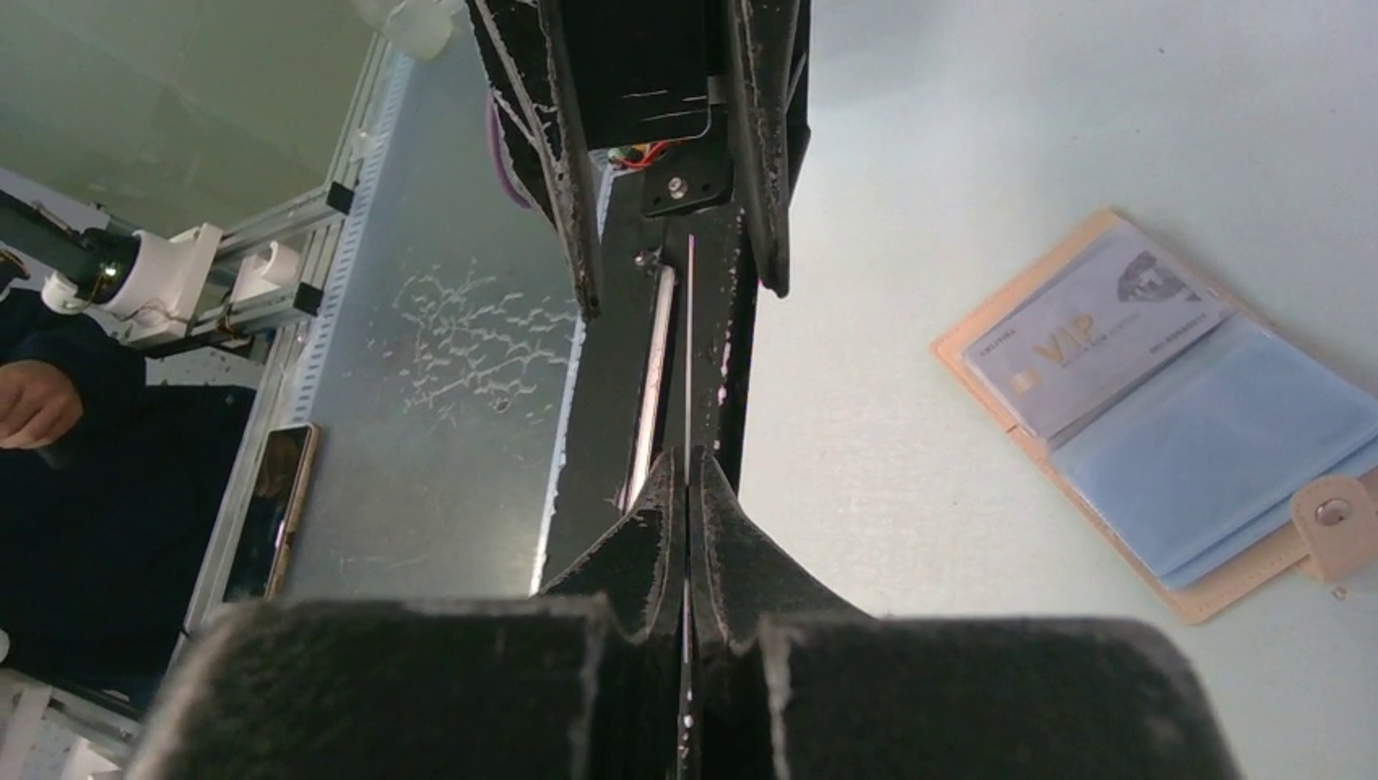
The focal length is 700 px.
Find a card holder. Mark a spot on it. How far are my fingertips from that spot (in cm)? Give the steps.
Where the fingertips would meet: pixel (687, 470), depth ≈ 14.9 cm
Card holder: pixel (1183, 467), depth ≈ 27.3 cm
Forward = object depth - fingertip depth = 27.3 - 14.9 = 12.4 cm
Right of the fingertips ≈ 19.4 cm
Down from the fingertips ≈ 1.3 cm
Straight-line distance = √(forward² + right² + down²) = √(12.4² + 19.4² + 1.3²) = 23.1 cm
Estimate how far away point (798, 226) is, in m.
0.428
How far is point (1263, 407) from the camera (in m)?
0.266
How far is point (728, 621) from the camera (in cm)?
6.8
